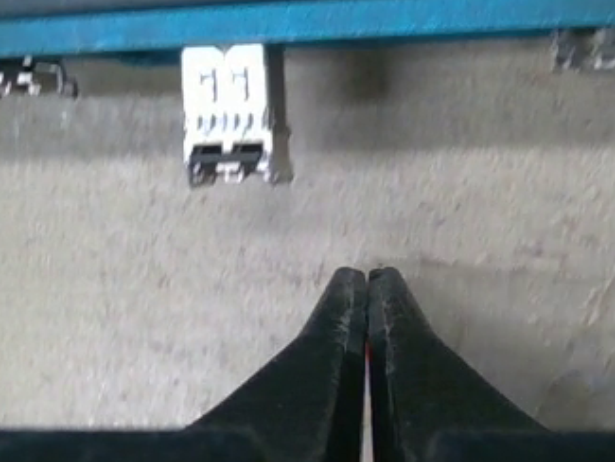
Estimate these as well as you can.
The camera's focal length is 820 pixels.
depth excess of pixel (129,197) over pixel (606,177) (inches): 1.0
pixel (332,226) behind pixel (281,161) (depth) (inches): 1.3
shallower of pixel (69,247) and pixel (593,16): pixel (593,16)
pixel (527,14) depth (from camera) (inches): 4.0
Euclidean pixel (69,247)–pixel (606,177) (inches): 4.2
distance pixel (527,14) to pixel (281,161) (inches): 1.7
